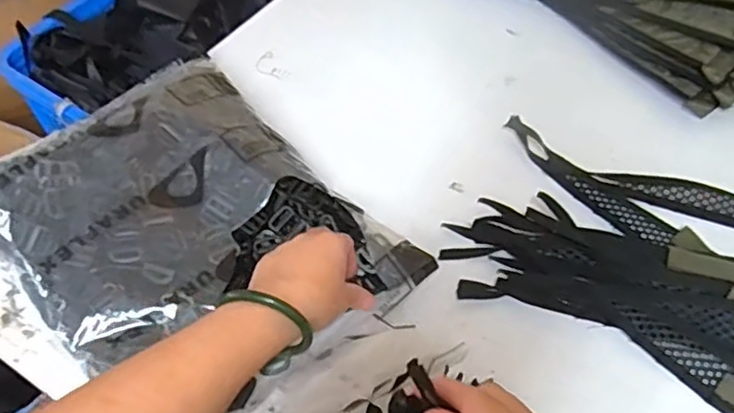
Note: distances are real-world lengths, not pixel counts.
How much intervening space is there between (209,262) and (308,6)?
399 mm

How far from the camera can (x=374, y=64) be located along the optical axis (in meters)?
0.77

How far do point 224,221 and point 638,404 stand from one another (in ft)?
1.28

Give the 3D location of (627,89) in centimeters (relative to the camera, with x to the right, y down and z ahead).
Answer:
(29.5, -13.2, 71.9)

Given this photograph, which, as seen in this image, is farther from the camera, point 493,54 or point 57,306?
point 493,54

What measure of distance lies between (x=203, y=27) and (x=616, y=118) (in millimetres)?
635

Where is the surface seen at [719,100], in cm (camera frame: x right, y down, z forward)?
(38.7, -11.7, 68.9)

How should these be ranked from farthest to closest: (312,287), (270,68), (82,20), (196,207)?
(82,20) → (270,68) → (196,207) → (312,287)

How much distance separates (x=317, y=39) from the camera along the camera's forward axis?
0.79 metres

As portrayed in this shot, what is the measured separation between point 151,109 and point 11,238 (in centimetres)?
16.3

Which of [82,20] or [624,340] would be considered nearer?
[624,340]

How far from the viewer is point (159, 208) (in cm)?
58.1

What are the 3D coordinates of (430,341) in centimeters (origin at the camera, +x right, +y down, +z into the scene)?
(5.5, 11.5, 53.9)

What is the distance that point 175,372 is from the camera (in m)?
0.40

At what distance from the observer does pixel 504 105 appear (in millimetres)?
712

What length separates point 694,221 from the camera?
0.60 meters

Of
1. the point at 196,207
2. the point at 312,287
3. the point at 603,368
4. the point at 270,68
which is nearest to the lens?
the point at 312,287

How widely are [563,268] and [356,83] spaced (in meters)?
0.33

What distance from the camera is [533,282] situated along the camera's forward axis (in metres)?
0.58

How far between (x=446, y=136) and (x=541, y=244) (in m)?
0.17

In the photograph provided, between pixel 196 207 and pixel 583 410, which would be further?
pixel 196 207

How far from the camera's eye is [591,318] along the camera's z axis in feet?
1.83

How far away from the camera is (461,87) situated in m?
0.74
